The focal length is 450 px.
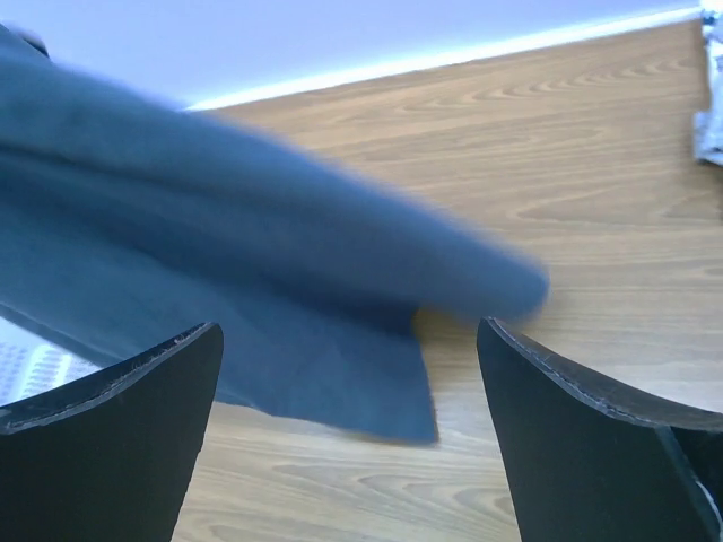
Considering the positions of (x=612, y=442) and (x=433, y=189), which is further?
(x=433, y=189)

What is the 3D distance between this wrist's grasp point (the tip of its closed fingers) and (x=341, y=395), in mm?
303

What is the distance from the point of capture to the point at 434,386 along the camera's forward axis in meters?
0.434

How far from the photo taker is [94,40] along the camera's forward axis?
66.8 centimetres

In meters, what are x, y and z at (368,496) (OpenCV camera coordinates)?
(0.005, 0.208, 0.416)

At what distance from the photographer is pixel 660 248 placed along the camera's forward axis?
406 mm

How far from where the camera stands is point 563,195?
18.13 inches

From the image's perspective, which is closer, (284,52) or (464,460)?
(464,460)

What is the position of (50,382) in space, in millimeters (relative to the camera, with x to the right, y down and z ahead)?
(-446, 154, 628)

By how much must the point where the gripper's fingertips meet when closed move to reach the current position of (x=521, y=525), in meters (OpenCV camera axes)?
(0.045, 0.044, -0.038)

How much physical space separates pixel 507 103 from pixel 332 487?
1.539ft

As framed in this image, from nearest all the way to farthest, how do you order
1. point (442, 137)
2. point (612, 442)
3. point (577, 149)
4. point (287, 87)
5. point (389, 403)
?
point (612, 442) → point (389, 403) → point (577, 149) → point (442, 137) → point (287, 87)

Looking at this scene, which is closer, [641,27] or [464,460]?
[464,460]

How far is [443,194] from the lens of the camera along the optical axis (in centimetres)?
51.4

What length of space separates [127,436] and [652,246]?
452 millimetres

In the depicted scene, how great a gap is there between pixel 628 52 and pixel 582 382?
55.1cm

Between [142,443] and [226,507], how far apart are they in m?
0.432

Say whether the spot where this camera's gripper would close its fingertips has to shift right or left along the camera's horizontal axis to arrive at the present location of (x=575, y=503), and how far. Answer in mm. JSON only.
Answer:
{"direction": "right", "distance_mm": 44}

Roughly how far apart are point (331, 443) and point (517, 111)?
0.426 metres

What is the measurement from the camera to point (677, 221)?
40.9 centimetres

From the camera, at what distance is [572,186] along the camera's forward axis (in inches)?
18.11

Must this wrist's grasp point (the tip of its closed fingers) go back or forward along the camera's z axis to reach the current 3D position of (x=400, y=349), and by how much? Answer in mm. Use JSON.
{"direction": "forward", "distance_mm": 302}

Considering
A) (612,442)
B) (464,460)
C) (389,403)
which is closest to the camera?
(612,442)

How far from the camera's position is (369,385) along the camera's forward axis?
43.7cm

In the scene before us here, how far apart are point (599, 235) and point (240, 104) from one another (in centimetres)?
57.4

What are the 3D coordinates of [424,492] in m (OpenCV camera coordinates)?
(0.054, 0.197, 0.400)

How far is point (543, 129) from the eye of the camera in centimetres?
49.9
